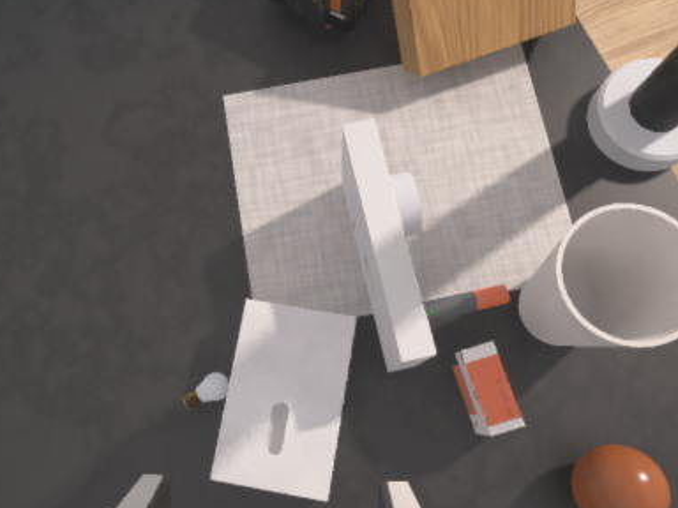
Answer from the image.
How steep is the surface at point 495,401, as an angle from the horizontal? approx. 0 deg
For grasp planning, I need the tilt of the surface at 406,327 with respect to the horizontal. approx. 0 deg
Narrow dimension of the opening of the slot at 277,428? approx. 0.012 metres
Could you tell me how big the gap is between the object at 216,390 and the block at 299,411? approx. 0.005 metres
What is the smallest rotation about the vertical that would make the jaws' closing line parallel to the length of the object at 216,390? approx. 29 deg
